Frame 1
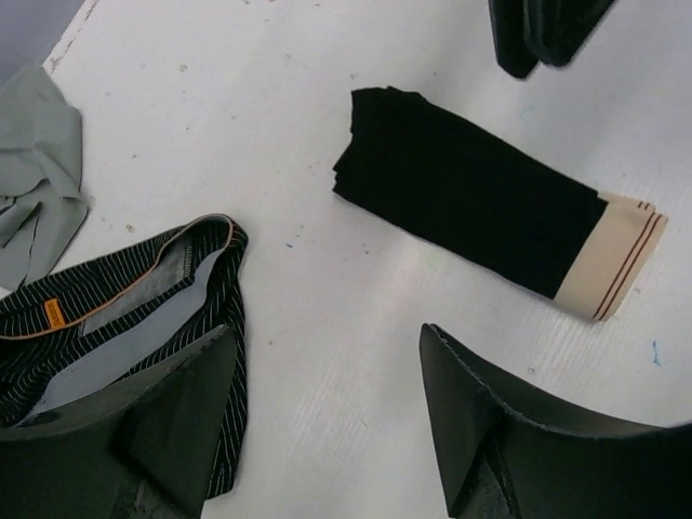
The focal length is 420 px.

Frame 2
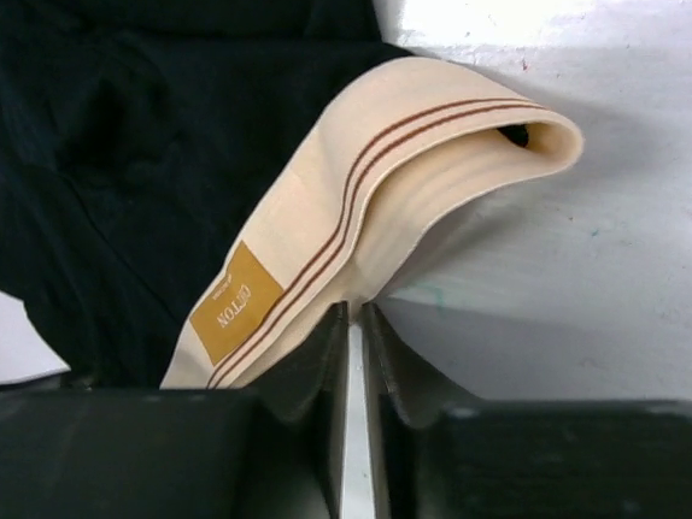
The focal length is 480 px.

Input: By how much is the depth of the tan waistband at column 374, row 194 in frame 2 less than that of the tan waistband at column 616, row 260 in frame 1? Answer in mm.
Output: 153 mm
